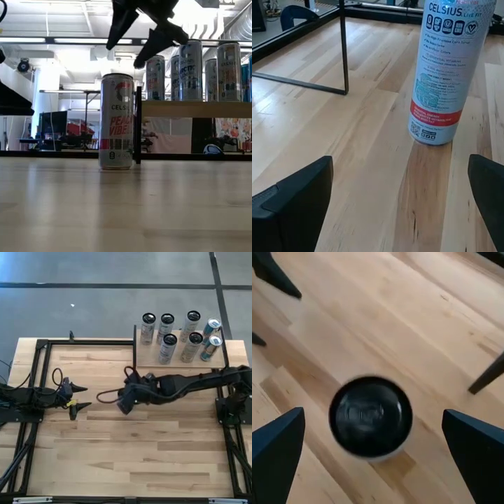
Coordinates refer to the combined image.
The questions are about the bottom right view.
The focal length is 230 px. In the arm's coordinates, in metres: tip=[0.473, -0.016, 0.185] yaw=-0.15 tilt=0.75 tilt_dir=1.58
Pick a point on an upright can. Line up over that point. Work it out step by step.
Upright can: at (370, 418)
Going straight down, the gripper lands at: (383, 429)
Gap right in the image: about -0.007 m
Gap up in the image: about 0.008 m
Image right, in the arm's axes = (cos(yaw), sin(yaw)) = (cos(-0.15), sin(-0.15)) = (0.989, -0.149)
Image up, in the arm's axes = (-sin(yaw), cos(yaw)) = (0.149, 0.989)
Move = gap right * image right + gap up * image up = -0.007 * (0.989, -0.149) + 0.008 * (0.149, 0.989) = (-0.006, 0.009) m
New position = tip + move = (0.473, -0.016) + (-0.006, 0.009) = (0.467, -0.007) m
Length of the move = sqrt((-0.006)^2 + 0.009^2) = 0.011 m
Lined up before the move (within 0.02 m)? 0.011 < 0.02, so yes
